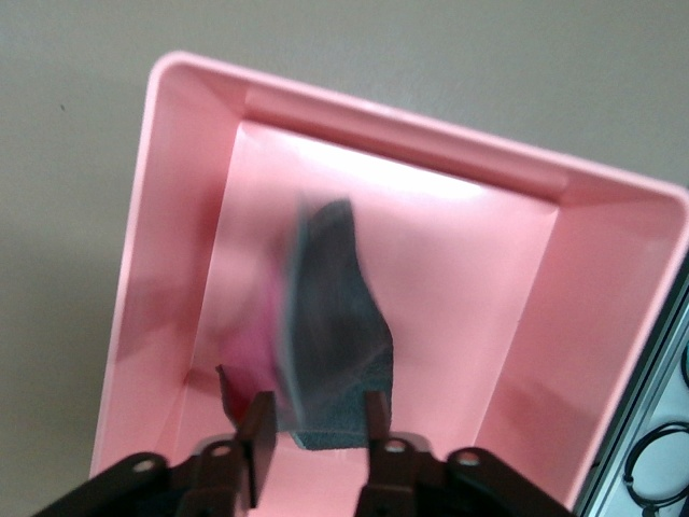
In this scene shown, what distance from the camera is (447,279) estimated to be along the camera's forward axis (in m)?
0.292

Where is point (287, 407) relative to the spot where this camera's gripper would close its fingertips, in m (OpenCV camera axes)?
(-0.022, 0.022, 0.068)

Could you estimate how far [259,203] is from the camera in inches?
11.02

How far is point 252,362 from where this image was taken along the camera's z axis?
25.7 cm

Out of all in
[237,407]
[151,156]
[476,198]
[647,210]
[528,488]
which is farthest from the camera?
[476,198]

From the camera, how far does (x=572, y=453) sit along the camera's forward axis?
8.71 inches

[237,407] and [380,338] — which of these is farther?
[380,338]

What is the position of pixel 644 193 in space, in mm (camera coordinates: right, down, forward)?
(135, -30, 187)

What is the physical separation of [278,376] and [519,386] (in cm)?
16.4

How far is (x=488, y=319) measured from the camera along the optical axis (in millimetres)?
297

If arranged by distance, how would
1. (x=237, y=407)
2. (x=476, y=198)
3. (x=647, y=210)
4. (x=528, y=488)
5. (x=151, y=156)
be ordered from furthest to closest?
(x=476, y=198), (x=237, y=407), (x=647, y=210), (x=151, y=156), (x=528, y=488)

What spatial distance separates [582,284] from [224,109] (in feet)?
0.771

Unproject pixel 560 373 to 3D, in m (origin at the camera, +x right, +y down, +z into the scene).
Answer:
(0.126, 0.067, 0.245)

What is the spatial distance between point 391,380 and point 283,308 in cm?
9.6

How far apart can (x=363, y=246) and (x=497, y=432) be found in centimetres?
16.3

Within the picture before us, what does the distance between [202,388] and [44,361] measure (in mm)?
121

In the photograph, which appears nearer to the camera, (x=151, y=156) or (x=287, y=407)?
(x=151, y=156)

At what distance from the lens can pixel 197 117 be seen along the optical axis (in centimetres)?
21.5

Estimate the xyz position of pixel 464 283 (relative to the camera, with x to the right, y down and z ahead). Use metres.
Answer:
(0.082, 0.017, 0.292)

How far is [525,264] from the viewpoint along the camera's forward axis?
0.289 metres

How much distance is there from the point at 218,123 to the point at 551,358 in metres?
0.246

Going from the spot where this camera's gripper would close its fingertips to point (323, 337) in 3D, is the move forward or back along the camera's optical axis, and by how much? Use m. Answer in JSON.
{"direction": "forward", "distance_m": 0.087}

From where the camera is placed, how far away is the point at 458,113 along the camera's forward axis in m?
0.271

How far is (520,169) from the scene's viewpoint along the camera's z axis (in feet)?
0.694

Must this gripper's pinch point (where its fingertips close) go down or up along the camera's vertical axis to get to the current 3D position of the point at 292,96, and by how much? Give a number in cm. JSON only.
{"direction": "up", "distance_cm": 13.1}

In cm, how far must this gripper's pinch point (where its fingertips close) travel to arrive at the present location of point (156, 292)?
11.8

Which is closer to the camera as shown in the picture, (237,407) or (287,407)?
(287,407)
